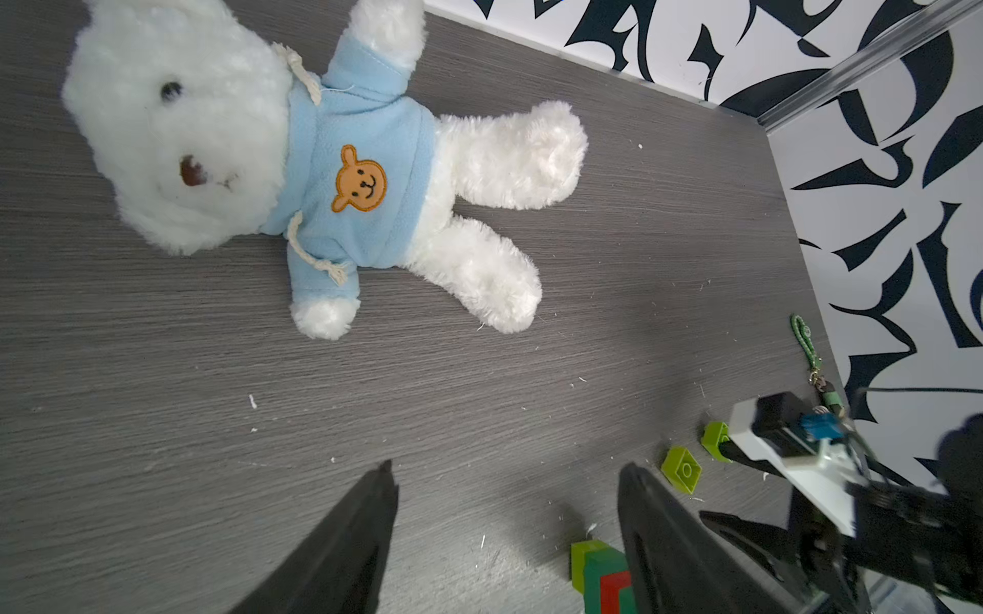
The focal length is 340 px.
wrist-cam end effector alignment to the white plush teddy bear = Left 13.8 centimetres, then up 7.4 centimetres
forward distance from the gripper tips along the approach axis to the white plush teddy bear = 13.0 centimetres
